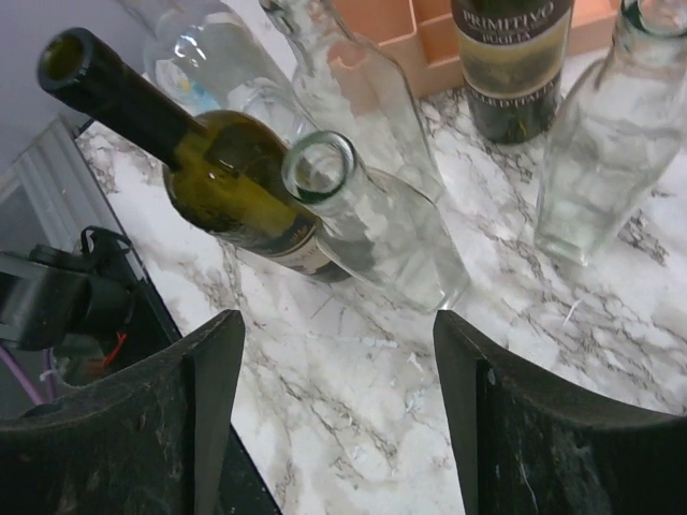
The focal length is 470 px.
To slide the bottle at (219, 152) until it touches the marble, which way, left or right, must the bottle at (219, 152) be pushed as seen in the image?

right

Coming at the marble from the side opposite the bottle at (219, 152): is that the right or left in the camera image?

right

